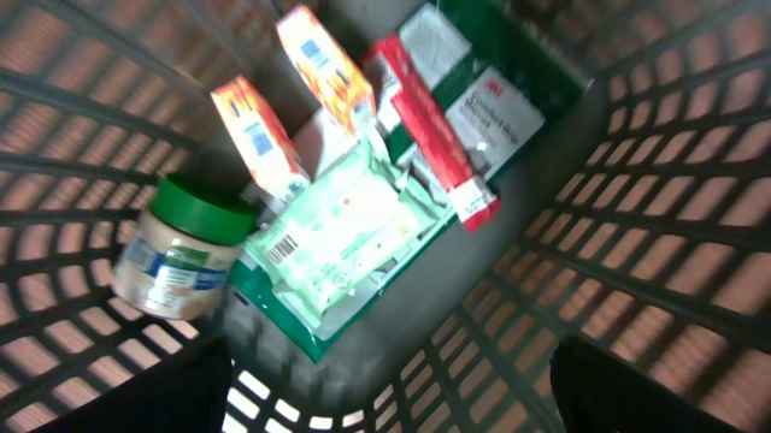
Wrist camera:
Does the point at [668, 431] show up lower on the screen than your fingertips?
yes
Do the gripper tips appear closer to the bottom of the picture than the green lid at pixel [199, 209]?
yes
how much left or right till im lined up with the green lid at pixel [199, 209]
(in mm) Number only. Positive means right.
-117
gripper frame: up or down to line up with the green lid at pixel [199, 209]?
down
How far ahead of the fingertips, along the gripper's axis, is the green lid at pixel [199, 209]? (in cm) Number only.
14.7
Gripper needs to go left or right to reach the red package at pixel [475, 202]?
right
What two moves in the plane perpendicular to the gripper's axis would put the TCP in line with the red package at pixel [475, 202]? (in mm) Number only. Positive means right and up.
(65, -48)
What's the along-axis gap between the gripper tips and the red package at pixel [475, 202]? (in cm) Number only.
19.8
